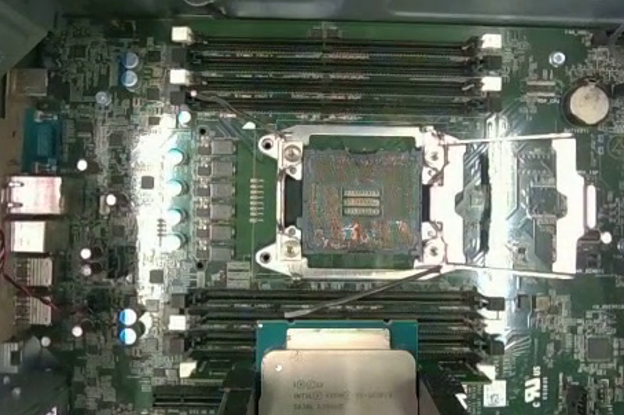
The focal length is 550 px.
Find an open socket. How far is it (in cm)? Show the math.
Pixel: (360, 205)
Edges: (276, 202), (595, 202)
Apparent span = 595 − 276 = 319 px
True span ≈ 14.1 cm
Depth = focal length × true span ÷ apparent span = 550 × 14.1 ÷ 319 = 24.3 cm
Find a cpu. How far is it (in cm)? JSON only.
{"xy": [337, 396], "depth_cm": 14.4}
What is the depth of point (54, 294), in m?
0.26
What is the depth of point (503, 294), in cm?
27.2
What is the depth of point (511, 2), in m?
0.25
